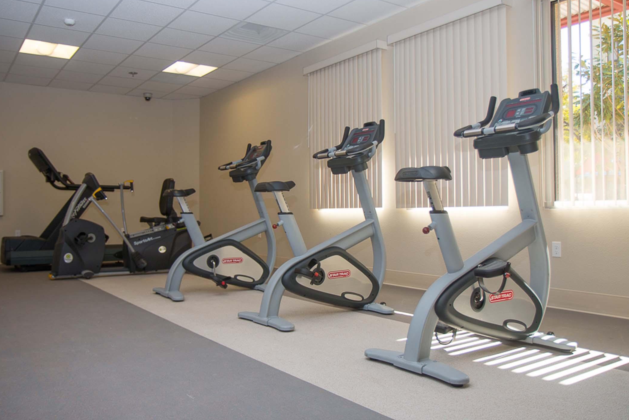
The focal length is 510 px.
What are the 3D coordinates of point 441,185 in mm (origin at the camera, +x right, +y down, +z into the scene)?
(1186, -231, 4766)

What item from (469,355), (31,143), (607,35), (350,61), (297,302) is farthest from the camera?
(31,143)

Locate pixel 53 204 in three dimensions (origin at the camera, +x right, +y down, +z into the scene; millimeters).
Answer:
(-4134, -89, 8186)

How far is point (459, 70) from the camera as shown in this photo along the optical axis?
15.3ft

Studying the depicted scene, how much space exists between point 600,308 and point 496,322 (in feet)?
4.95

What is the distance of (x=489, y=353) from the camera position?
9.11 ft

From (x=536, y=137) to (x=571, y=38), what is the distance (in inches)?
71.8

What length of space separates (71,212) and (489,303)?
527cm

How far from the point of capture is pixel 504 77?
4.29 m

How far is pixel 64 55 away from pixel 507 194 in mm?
5711

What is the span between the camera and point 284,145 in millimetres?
7052

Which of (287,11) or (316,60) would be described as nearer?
(287,11)

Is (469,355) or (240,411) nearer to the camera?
(240,411)

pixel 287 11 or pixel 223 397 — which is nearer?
pixel 223 397

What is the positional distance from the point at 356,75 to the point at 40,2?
3.26 m

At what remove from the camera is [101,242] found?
6158 mm

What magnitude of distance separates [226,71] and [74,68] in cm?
207

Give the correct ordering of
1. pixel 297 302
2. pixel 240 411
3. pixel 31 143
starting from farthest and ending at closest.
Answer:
1. pixel 31 143
2. pixel 297 302
3. pixel 240 411

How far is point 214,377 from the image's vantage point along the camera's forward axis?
2413mm

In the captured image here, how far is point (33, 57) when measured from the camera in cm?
665

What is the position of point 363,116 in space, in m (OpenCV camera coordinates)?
(0.54, -1.04, 5.72)

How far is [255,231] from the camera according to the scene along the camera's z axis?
4924mm

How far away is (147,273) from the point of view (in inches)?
257
